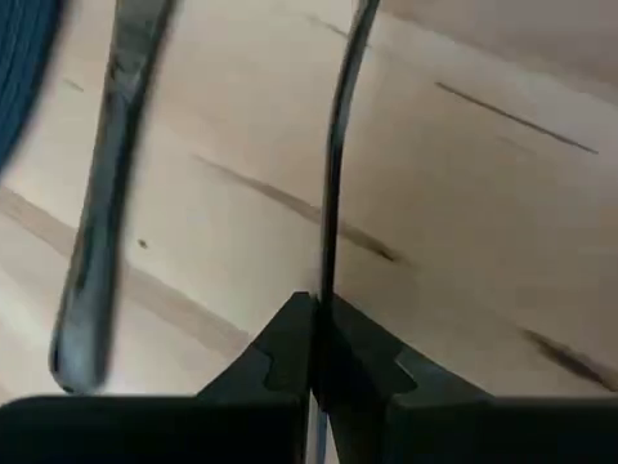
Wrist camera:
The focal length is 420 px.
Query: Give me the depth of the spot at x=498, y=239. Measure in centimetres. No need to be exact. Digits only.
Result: 10
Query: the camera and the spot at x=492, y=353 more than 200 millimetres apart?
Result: No
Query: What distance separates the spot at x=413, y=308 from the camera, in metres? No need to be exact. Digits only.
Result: 0.10
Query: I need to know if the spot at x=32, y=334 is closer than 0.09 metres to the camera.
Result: No
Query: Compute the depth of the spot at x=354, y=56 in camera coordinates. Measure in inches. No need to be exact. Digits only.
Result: 4
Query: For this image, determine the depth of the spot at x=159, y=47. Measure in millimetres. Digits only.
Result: 103
